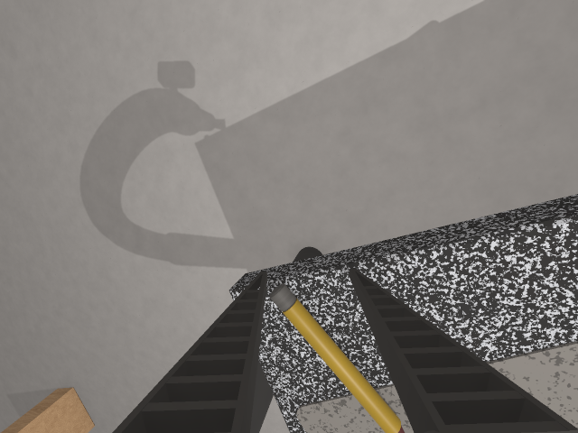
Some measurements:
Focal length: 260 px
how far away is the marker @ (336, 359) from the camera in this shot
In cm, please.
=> 14.9 centimeters
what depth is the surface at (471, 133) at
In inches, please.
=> 25.1 inches
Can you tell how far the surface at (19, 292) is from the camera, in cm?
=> 139.0 centimeters
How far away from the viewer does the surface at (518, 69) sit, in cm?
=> 58.2 centimeters
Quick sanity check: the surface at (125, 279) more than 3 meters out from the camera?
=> No
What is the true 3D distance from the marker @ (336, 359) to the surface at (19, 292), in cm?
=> 195.6 centimeters
